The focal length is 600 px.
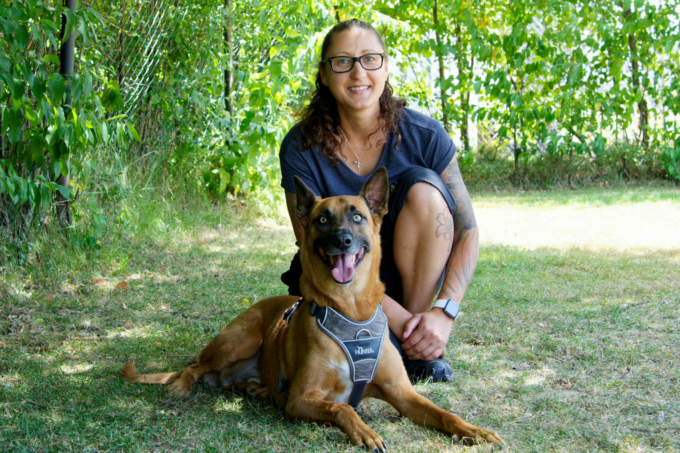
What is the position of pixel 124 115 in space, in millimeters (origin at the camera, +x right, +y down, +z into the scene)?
(-1523, -783, 4268)

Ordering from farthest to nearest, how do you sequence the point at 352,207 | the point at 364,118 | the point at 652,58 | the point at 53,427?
the point at 652,58, the point at 364,118, the point at 352,207, the point at 53,427

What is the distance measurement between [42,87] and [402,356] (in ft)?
7.91

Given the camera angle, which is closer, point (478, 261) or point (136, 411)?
point (136, 411)

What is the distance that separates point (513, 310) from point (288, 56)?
3616 millimetres

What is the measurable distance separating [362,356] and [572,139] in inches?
336

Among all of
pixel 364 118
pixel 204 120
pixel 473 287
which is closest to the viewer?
pixel 364 118

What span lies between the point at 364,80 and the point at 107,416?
2014mm

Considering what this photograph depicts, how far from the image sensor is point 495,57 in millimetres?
9788

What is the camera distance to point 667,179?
32.1ft

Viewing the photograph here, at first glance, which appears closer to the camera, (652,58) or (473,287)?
(473,287)

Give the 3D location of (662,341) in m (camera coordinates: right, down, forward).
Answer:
(1.73, 0.62, 3.23)

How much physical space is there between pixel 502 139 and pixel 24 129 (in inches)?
314

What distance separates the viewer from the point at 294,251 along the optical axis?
576 cm

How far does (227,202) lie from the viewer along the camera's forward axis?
7.00 meters

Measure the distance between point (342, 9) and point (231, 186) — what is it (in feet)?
7.98

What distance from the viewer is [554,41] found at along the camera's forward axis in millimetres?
9001

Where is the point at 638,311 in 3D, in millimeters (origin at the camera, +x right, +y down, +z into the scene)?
(1856, 529, 3754)

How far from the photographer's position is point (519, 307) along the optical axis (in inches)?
156

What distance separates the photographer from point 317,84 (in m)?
3.52

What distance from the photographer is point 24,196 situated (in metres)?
3.57

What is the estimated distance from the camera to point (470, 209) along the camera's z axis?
3.33 metres

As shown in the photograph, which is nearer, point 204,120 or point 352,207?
point 352,207
